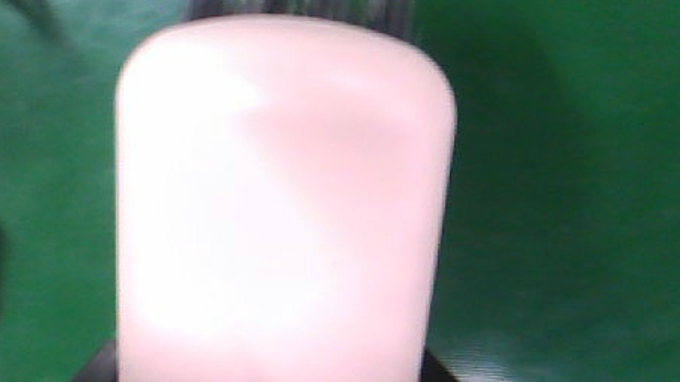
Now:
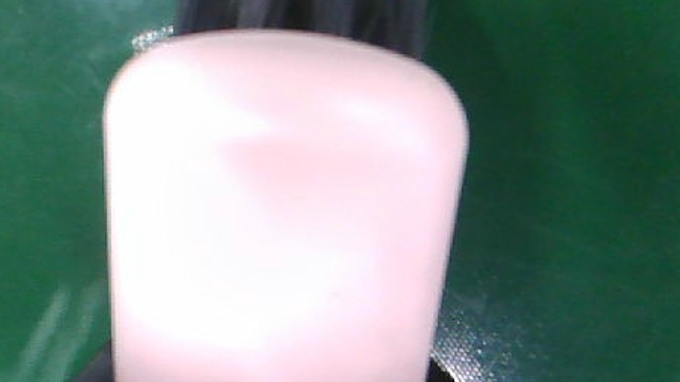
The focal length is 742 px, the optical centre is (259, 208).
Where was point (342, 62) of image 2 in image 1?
moved
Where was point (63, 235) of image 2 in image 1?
hidden
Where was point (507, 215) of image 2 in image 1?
[531, 8]
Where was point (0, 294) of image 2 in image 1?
hidden
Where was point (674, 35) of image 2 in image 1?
out of view
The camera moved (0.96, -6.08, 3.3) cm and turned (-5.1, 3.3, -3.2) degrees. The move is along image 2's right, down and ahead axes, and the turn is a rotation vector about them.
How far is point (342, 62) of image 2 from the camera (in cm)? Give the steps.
Match in image 1: it moved, so can't triangulate
Estimated depth ≈ 8.6 cm
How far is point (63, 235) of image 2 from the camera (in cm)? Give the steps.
Match in image 1: hidden, so can't triangulate
Estimated depth ≈ 15.3 cm
